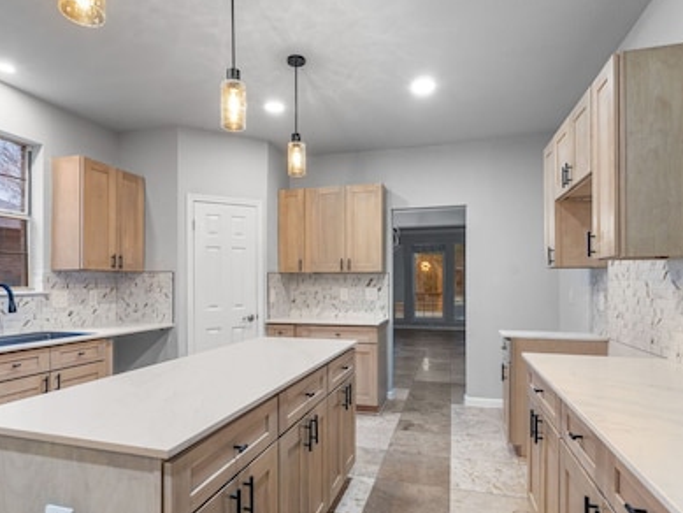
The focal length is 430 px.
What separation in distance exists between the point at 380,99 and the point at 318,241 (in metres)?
1.67

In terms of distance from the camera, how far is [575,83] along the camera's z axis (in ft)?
11.2

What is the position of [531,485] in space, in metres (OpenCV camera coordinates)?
(1.00, 1.22, 2.25)

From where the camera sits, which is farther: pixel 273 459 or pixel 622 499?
pixel 273 459

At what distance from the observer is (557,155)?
2867 millimetres

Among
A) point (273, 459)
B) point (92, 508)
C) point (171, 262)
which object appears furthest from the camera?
point (171, 262)

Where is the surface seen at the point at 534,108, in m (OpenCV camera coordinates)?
(1.66, -1.27, 3.88)

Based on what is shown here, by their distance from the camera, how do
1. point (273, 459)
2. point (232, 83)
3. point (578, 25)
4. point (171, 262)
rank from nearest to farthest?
point (273, 459) → point (232, 83) → point (578, 25) → point (171, 262)

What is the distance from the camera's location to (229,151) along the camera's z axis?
4591mm

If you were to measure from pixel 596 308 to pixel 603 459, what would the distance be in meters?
2.54

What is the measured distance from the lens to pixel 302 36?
2.74m

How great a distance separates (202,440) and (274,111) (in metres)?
3.33

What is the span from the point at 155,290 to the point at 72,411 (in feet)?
10.8

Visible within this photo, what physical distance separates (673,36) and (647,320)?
4.63ft

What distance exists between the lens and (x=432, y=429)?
3.80 metres

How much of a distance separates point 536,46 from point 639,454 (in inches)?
105

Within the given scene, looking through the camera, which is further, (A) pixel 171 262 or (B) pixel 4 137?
(A) pixel 171 262

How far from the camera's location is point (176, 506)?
0.98 metres

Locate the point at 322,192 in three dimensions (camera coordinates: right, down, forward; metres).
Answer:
(-0.22, -0.68, 4.78)

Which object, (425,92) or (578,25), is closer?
(578,25)

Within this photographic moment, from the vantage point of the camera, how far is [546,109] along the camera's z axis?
12.9 feet

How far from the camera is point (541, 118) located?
4.15 meters

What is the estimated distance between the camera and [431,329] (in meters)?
11.3
